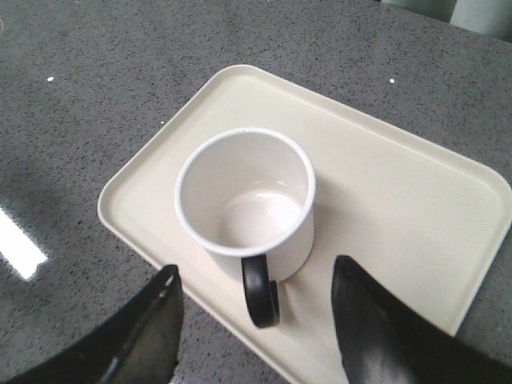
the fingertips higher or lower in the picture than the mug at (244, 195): lower
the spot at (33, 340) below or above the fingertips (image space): below
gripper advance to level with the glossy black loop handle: 0.099 metres
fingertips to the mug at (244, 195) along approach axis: 0.227 metres
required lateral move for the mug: left
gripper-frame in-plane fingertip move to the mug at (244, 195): 0.013 metres left, then 0.063 metres down
